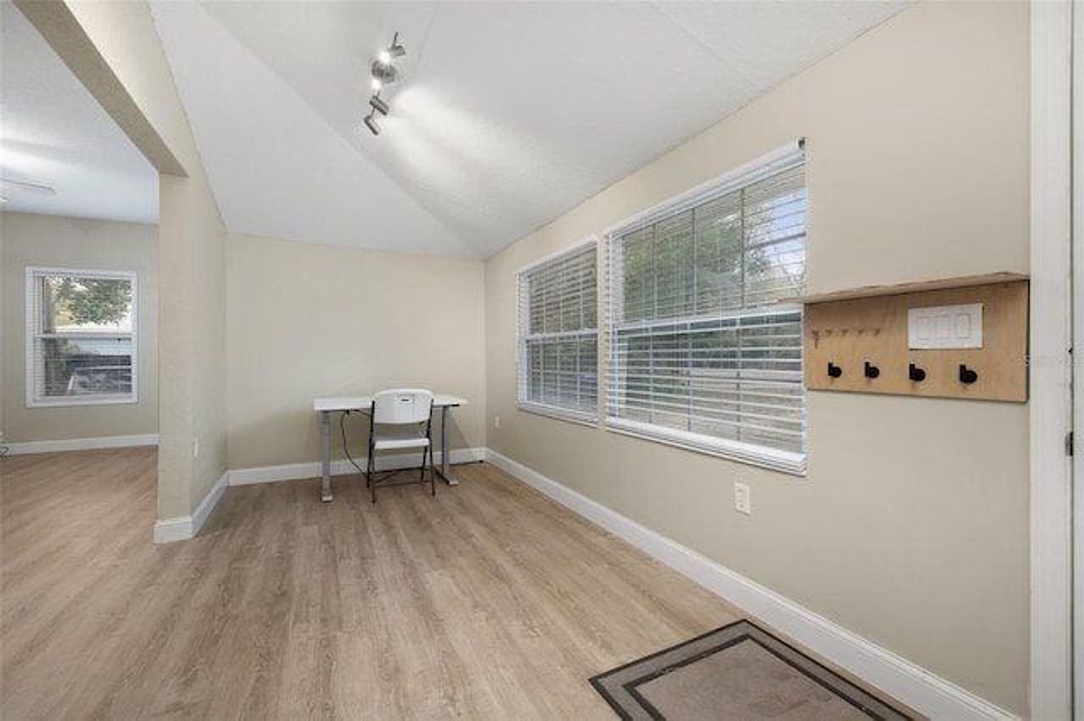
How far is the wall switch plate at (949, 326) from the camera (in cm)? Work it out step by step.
Edges: (907, 327), (982, 326)
True size ≈ 22.7 cm
Size in pixels = √((982 − 907)² + (327 − 326)²) = 75 px
Focal length ≈ 460 px
Depth = focal length × true size ÷ size in pixels = 460 × 22.7 ÷ 75 = 139.2 cm
